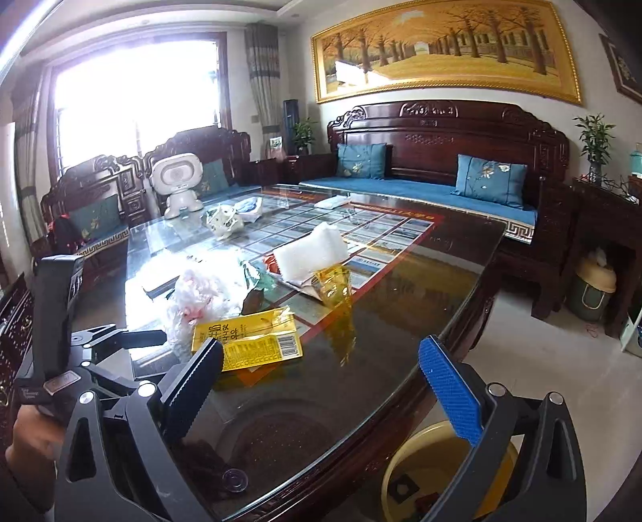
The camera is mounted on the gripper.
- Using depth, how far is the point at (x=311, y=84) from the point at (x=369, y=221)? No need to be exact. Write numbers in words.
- two hundred forty-six centimetres
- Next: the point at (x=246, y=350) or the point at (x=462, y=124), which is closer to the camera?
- the point at (x=246, y=350)
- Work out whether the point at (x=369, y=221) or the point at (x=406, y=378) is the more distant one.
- the point at (x=369, y=221)
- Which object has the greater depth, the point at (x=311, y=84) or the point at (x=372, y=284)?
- the point at (x=311, y=84)
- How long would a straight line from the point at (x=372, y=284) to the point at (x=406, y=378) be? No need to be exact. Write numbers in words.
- nineteen centimetres
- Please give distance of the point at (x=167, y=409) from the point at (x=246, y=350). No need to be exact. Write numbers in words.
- nineteen centimetres
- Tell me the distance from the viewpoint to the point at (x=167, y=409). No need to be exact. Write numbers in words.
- six centimetres
